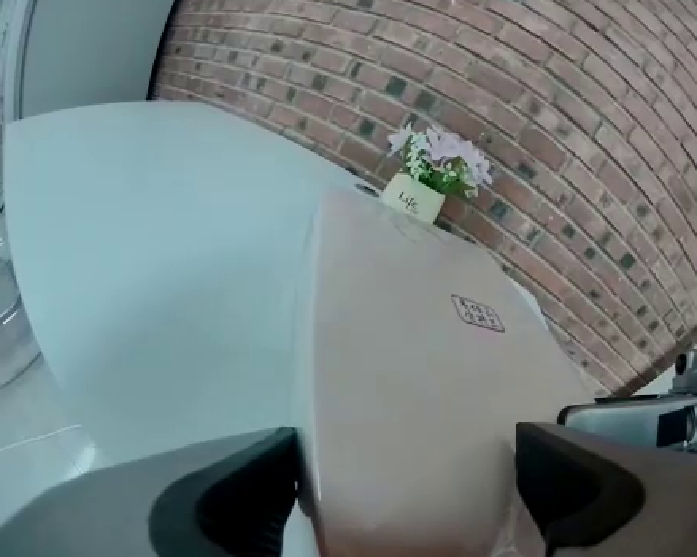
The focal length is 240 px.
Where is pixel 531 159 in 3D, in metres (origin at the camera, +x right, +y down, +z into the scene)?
(0.376, -0.278, 0.408)

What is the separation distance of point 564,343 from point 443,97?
735mm

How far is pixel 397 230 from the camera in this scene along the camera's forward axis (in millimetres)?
174

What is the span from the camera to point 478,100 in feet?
1.358

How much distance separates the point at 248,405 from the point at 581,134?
2.287 feet

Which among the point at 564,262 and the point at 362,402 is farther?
the point at 564,262

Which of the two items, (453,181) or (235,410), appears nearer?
(235,410)

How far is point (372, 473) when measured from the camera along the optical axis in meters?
0.064

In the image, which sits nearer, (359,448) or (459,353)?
(359,448)

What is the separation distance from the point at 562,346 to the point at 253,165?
88.7 centimetres

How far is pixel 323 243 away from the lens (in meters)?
0.140

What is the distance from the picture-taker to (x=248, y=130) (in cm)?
58.2

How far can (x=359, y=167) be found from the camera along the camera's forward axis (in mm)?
593

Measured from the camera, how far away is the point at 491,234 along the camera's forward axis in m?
0.509

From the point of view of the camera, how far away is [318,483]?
59 millimetres

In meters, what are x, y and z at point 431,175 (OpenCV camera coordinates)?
(0.141, -0.191, 0.406)

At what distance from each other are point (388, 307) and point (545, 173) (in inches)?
21.75

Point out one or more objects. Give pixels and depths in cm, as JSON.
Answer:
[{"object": "folder", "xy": [416, 389], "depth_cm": 9.2}]
